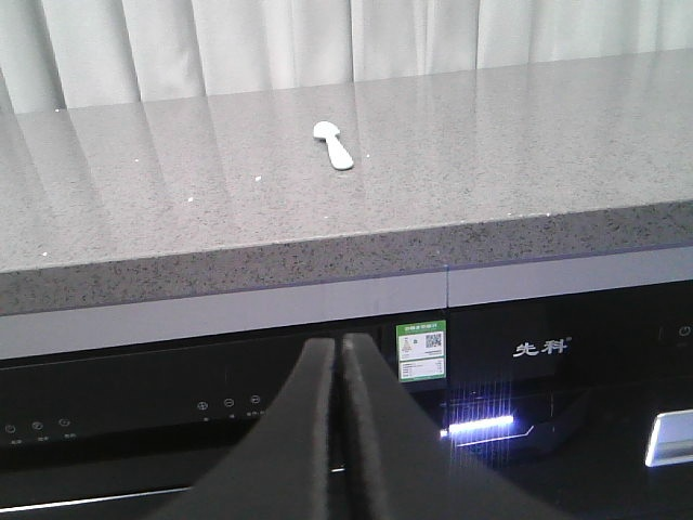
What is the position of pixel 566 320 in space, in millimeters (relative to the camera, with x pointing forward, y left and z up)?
(491, -211, -74)

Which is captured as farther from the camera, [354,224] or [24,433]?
[24,433]

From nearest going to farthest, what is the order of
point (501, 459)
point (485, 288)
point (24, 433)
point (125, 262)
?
1. point (125, 262)
2. point (485, 288)
3. point (24, 433)
4. point (501, 459)

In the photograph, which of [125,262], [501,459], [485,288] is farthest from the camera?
[501,459]

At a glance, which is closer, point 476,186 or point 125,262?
point 125,262

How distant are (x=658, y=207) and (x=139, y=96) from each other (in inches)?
34.38

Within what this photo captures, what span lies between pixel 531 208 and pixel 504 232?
0.102 ft

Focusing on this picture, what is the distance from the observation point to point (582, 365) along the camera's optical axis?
51.5 cm

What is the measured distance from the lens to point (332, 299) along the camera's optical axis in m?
0.46

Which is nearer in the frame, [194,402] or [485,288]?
[485,288]

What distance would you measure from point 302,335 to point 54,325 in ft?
0.68

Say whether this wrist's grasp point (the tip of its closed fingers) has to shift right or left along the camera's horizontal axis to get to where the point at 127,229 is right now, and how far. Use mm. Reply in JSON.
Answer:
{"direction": "left", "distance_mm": 180}

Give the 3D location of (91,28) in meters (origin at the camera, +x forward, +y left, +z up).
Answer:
(0.944, 0.420, 0.364)

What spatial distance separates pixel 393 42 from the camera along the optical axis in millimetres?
985

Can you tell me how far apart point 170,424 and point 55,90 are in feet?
2.49

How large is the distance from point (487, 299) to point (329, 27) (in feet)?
2.19

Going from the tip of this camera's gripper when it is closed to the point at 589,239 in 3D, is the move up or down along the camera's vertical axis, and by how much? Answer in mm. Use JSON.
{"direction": "up", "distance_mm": 29}

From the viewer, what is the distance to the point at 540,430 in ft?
1.81

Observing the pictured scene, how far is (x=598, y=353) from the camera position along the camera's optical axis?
0.51m

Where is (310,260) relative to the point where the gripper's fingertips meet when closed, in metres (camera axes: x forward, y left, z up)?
(0.312, 0.019, 0.012)

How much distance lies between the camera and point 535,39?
100.1cm

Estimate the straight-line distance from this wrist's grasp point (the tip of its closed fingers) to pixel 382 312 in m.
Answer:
0.36

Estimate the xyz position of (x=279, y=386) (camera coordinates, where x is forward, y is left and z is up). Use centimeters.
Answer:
(50.1, 4.9, -13.8)

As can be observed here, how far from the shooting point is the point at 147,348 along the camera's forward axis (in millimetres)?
473

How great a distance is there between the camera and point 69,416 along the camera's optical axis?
0.50 m

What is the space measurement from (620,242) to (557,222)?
0.194 ft

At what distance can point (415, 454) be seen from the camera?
74 millimetres
